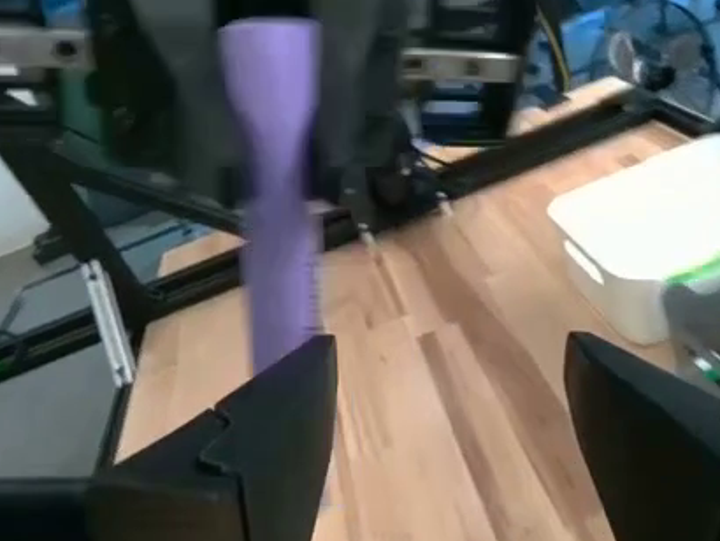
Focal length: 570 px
Operator: what's the side-to-side gap from the fingers to the marker seen at (276, 206)
Robot: About 37 mm left.
Operator: The marker seen at (276, 206) - up or down from the gripper's centerline in the wrist image?
Robot: Go up.
Operator: Tell me the along-axis distance from the gripper's tips to the marker seen at (276, 206).
Robot: Something like 19 mm.
